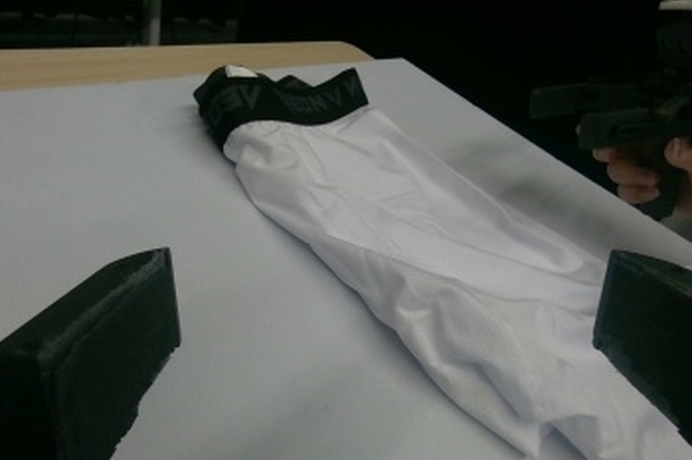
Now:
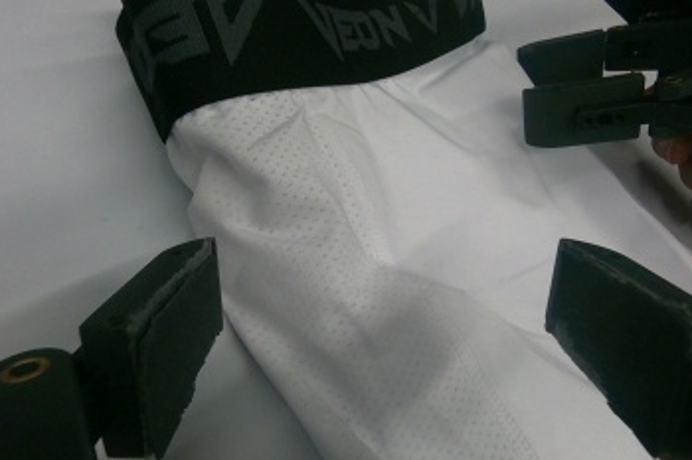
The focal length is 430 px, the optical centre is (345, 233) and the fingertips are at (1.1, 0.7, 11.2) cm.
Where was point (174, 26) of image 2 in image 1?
[229, 98]
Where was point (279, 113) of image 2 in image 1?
[271, 127]
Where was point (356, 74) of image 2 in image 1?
[302, 121]
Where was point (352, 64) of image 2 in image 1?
[300, 117]
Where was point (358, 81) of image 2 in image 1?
[304, 123]
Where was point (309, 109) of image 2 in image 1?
[283, 128]
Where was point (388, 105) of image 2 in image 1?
[320, 135]
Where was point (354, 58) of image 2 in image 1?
[300, 115]
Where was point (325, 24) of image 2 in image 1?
[286, 100]
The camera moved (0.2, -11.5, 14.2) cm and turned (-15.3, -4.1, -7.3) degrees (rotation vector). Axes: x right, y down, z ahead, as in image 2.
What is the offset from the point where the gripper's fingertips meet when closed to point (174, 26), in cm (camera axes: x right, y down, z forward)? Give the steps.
Match in image 1: (229, 98)
Lens distortion: small
Without the rotation = (229, 98) rotated by (15.3, 4.1, 7.3) degrees = (276, -54)
Parallax in x = 276 - 174 = 102 px
Pixels from centre = 276 - 345 = -69 px
Depth = (focal length · move right - pixels from centre · move ahead) / parallax = (430 · 0.2 - (-69) · 14.2) / 102 = (86 - (-979.8)) / 102 = 1065.8 / 102 = 10.4 cm
Right of the camera = (x - centre x) · depth / focal length = (174 - 345) · 10.4 / 430 = -4.1 cm
Down from the camera = (y - centre y) · depth / focal length = (26 - 233) · 10.4 / 430 = -5.0 cm
From the fingertips = (right, down, depth) - fingertips = (-4.1, -5.0, 10.4) - (1.1, 0.7, 11.2) = (-5.2, -5.7, -0.8) cm
Between the fingers? no
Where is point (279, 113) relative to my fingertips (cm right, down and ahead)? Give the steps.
Match in image 1: (271, 127)
Lens distortion: small
Without the rotation = (271, 127) rotated by (15.3, 4.1, 7.3) degrees = (319, -13)
Parallax in y = -13 - 113 = -126 px
Pixels from centre = -13 - 233 = -246 px
Depth = (focal length · move down - pixels from centre · move ahead) / parallax = (430 · (-11.5) - (-246) · 14.2) / (-126) = (-4945 - (-3493.2)) / (-126) = -1451.8 / (-126) = 11.5 cm
Right of the camera = (x - centre x) · depth / focal length = (279 - 345) · 11.5 / 430 = -1.8 cm
Down from the camera = (y - centre y) · depth / focal length = (113 - 233) · 11.5 / 430 = -3.2 cm
From the fingertips = (right, down, depth) - fingertips = (-1.8, -3.2, 11.5) - (1.1, 0.7, 11.2) = (-2.9, -3.9, 0.3) cm
Between the fingers? no
